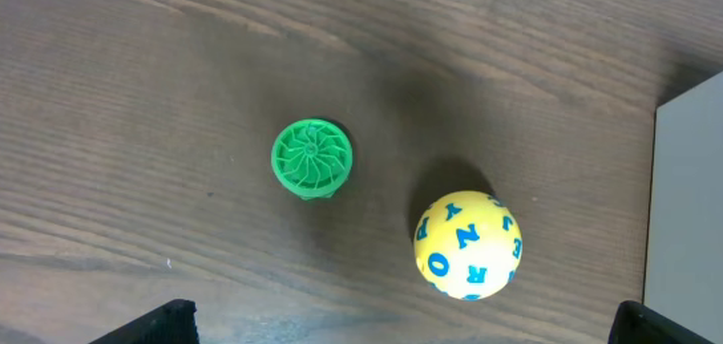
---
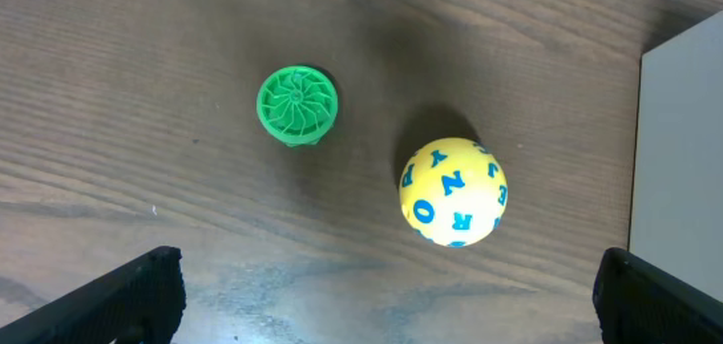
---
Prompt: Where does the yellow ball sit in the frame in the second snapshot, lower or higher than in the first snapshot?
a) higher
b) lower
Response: a

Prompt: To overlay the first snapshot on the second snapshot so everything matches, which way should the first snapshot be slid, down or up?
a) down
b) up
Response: b

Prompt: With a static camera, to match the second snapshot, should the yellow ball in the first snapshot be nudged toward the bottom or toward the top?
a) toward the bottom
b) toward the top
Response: b

